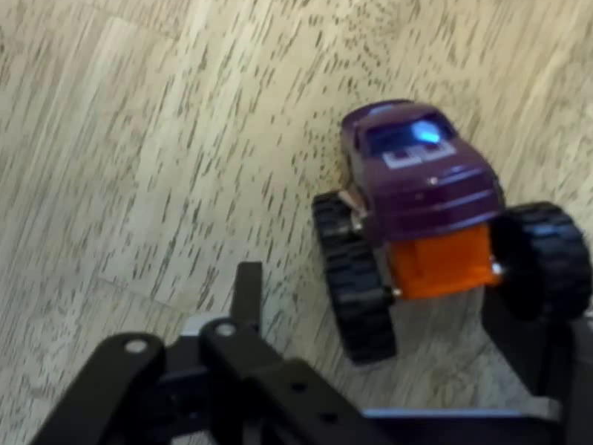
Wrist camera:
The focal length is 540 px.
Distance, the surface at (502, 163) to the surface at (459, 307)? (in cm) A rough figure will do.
Around 5 centimeters, point to point.
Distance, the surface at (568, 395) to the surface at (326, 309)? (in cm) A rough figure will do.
Around 9 centimeters, point to point.
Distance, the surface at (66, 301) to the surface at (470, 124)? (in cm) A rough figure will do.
Around 14 centimeters, point to point.
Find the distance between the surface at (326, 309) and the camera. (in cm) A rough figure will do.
Maybe 18 centimeters.
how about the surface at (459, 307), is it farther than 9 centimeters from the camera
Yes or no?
Yes
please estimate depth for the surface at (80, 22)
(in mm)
The surface at (80, 22) sits about 170 millimeters away.
